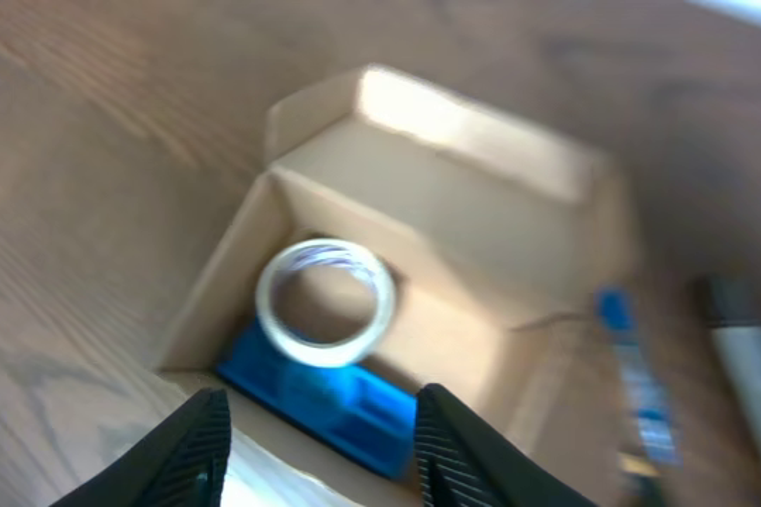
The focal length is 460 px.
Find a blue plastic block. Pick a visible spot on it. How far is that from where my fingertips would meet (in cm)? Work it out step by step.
Where the fingertips would meet: at (317, 419), depth: about 9.5 cm
Blue plastic block: at (337, 402), depth: about 31.0 cm
Ahead = object depth - fingertip depth = 31.0 - 9.5 = 21.5 cm
Right of the fingertips: about 1.3 cm
Down from the fingertips: about 6.7 cm
Total distance = sqrt(ahead^2 + right^2 + down^2) = sqrt(21.5^2 + 1.3^2 + 6.7^2) = 22.6 cm
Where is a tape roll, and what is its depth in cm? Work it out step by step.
Position in the image: (317, 252)
Edge pixels: (257, 303), (393, 303)
Size in pixels = 393 - 257 = 136 px
Actual size: about 9.5 cm
Depth = focal length * actual size / size in pixels = 460 * 9.5 / 136 = 32.1 cm
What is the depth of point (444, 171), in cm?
33.8
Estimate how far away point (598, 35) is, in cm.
38.5
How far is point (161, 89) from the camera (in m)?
0.423
